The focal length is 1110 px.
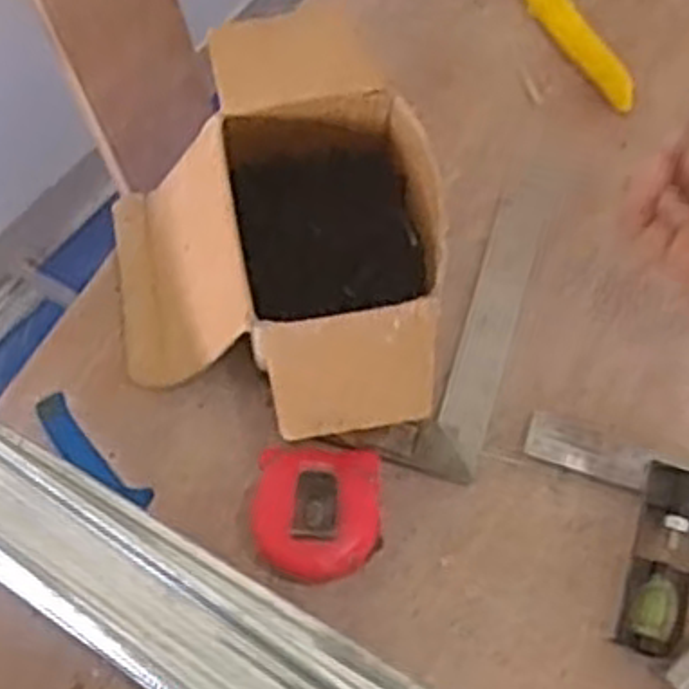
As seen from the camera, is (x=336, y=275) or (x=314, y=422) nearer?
(x=314, y=422)

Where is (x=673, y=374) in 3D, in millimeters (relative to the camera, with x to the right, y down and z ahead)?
(174, 16, 598)

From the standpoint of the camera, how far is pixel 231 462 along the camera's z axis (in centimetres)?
57.5

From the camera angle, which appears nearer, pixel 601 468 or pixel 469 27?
pixel 601 468

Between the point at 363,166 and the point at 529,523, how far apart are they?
8.17 inches

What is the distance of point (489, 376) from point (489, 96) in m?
0.175

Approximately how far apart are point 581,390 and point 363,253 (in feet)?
0.451

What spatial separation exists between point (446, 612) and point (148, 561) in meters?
0.152

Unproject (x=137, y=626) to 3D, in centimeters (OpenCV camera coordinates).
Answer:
(-9.2, 12.6, 49.0)

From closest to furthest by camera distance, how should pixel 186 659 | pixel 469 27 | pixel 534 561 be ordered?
pixel 186 659, pixel 534 561, pixel 469 27

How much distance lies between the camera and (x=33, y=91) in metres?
1.051

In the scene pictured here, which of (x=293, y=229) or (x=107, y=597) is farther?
(x=293, y=229)

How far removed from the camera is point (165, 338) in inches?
22.55

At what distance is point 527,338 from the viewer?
0.605 metres

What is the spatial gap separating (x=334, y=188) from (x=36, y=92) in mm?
574

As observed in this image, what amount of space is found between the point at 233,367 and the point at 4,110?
1.894 ft

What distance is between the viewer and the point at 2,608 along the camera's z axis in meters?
0.536

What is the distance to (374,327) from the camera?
0.514 m

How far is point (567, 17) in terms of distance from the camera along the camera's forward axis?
651 millimetres

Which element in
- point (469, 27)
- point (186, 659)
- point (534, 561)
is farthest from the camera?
point (469, 27)

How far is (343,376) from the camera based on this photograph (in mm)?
509

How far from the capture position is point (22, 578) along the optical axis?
1.630 feet

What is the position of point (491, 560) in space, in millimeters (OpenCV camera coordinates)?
(73, 108, 560)
